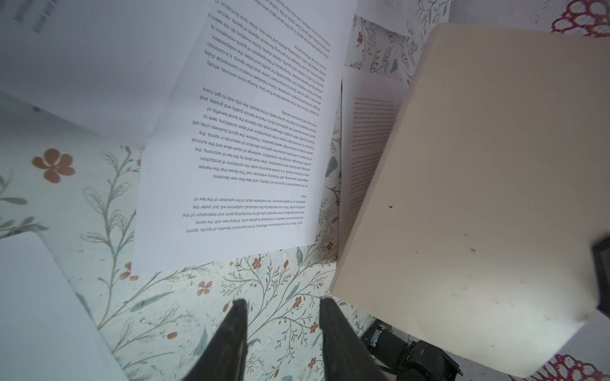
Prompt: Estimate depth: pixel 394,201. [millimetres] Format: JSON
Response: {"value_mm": 226}

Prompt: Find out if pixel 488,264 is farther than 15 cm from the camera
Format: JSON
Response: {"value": true}

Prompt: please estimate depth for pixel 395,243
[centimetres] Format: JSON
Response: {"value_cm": 23.0}

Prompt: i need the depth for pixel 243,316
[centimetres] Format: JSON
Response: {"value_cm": 8.3}

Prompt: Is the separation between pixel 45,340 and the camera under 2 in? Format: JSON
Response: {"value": false}

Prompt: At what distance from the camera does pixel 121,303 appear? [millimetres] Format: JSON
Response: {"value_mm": 153}

